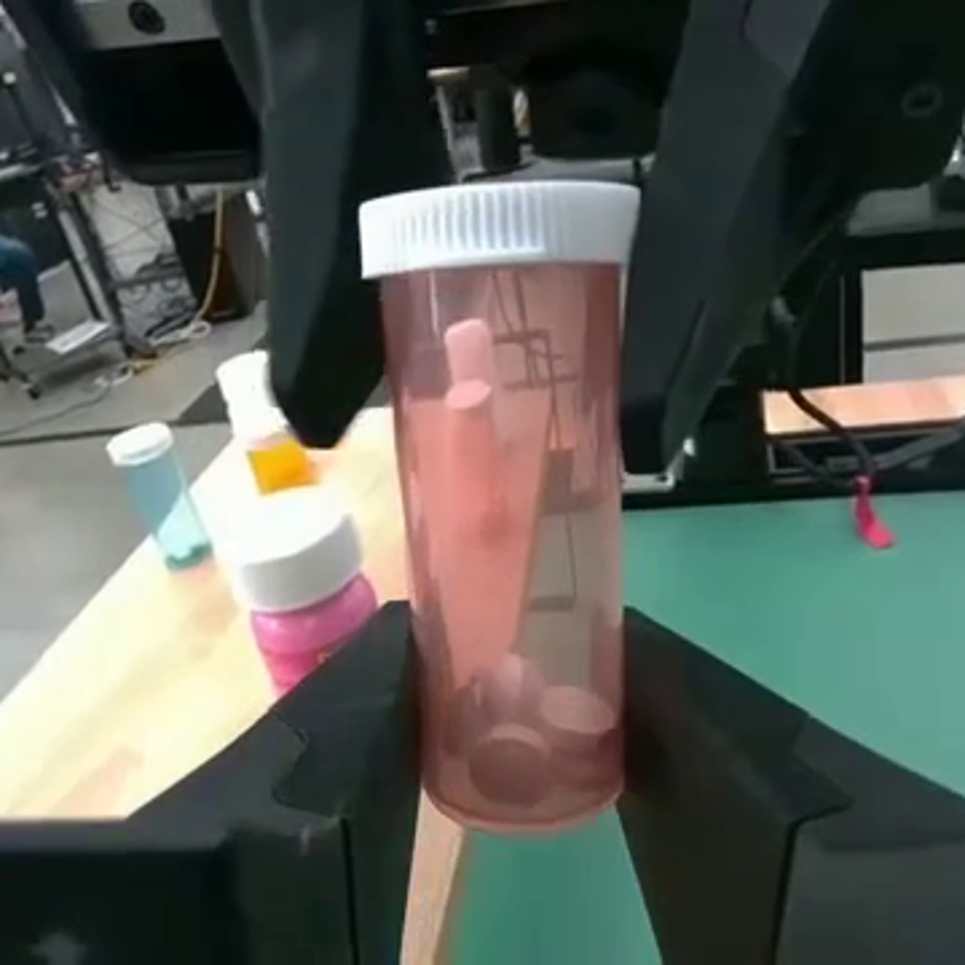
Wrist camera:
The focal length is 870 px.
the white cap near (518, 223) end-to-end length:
0.027 metres
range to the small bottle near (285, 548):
0.231 metres
